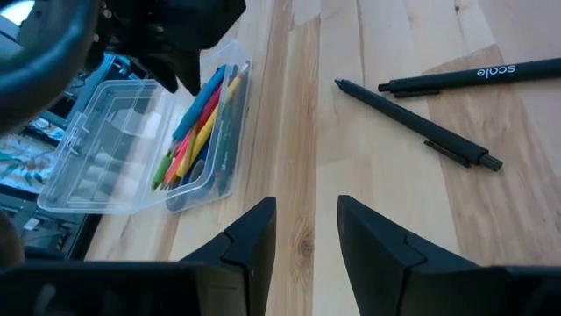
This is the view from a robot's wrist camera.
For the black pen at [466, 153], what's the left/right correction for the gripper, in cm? right 9.2 centimeters
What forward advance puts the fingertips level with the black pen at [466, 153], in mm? 52 millimeters
